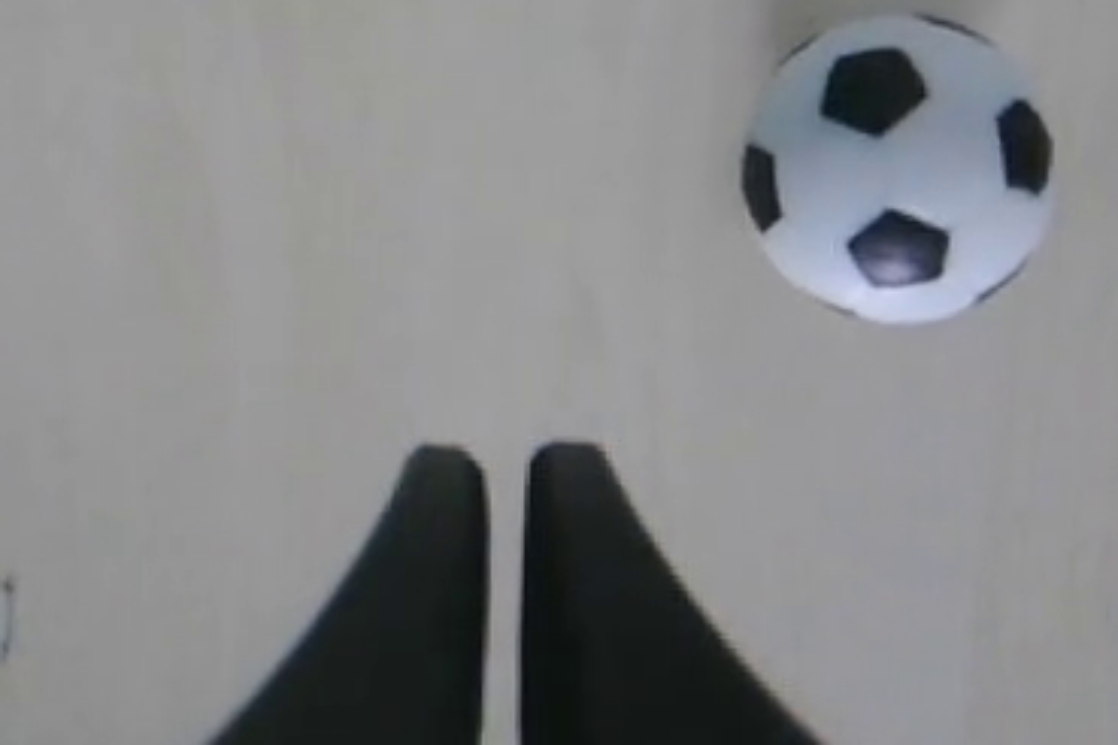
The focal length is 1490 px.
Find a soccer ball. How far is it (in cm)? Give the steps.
Location: (898, 149)
Opposite edges: (743, 169), (1049, 169)
Size in pixels = 1049 - 743 = 306 px
Actual size ≈ 3.3 cm
Distance = focal length * actual size / size in pixels = 1490 * 3.3 / 306 = 16.1 cm
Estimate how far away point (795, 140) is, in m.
0.165
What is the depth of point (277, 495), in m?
0.196
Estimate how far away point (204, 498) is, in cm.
19.6
